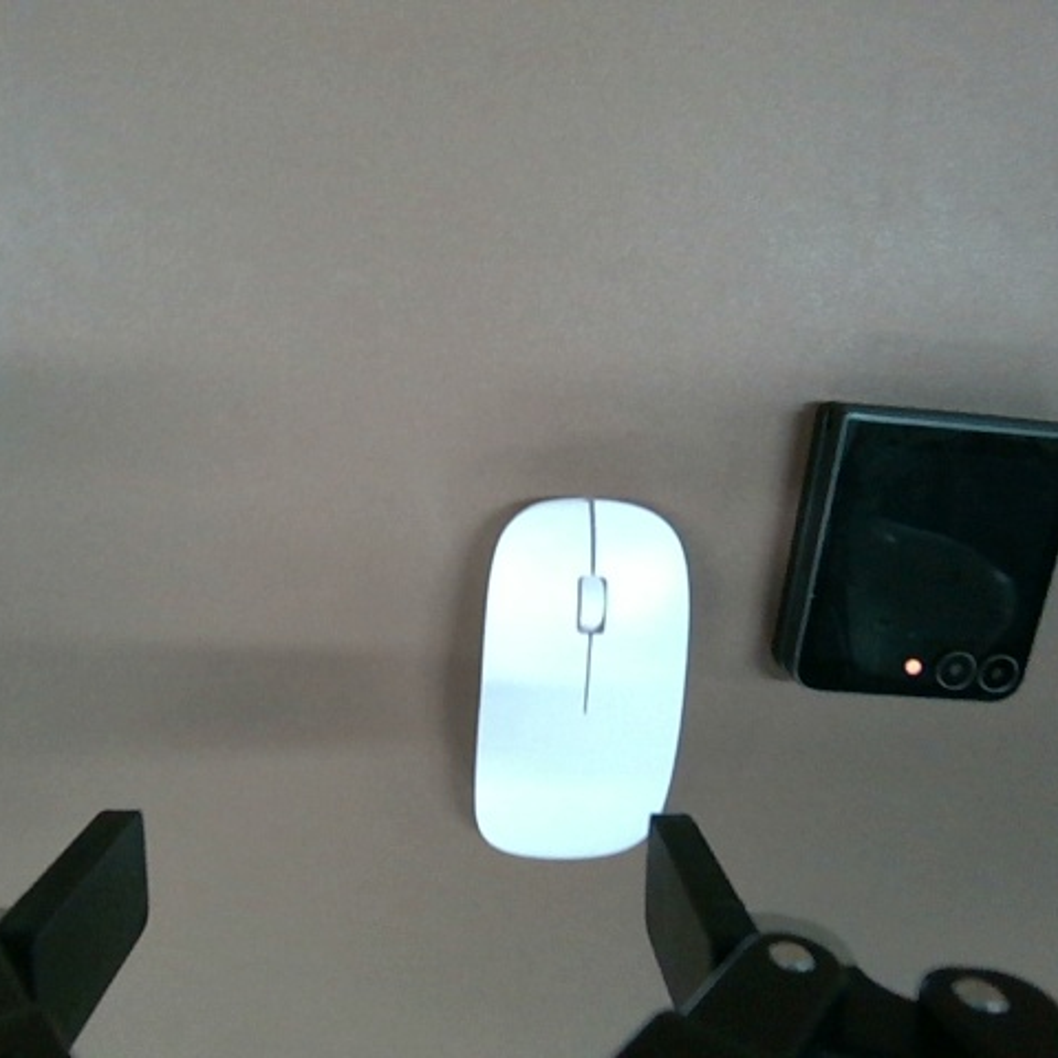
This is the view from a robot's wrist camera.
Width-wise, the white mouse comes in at 5.6 cm.
